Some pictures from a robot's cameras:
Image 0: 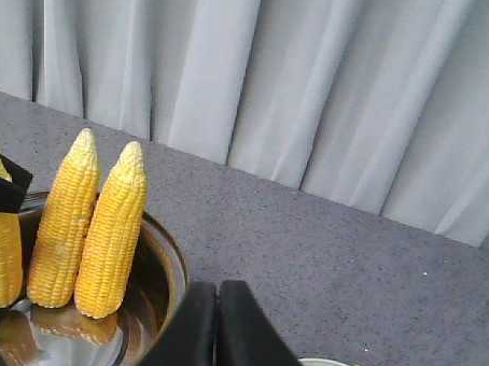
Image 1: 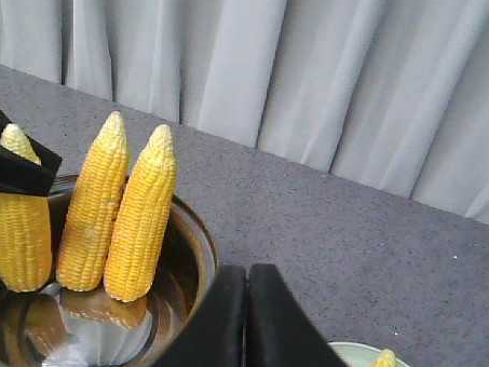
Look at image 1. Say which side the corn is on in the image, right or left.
left
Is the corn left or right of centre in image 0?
left
